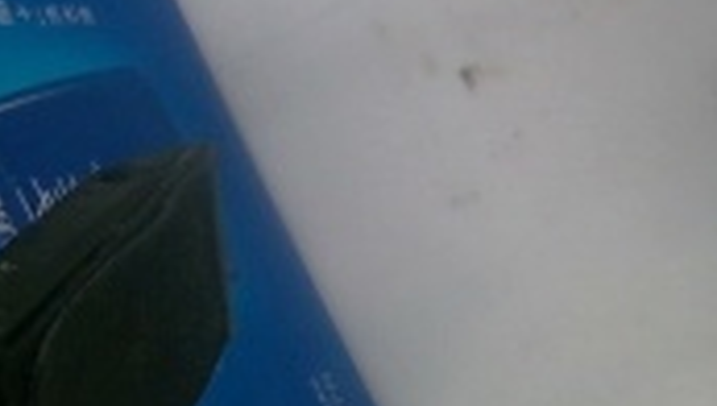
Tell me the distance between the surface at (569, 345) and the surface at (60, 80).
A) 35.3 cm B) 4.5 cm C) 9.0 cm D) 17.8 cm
D
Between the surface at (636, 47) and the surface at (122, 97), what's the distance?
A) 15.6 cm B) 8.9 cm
A
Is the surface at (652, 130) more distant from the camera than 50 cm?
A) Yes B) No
B
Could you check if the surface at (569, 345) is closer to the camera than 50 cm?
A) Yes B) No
A
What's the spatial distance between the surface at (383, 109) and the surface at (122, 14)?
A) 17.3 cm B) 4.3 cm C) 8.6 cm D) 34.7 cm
C
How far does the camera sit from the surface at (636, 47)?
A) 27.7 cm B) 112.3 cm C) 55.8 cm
A
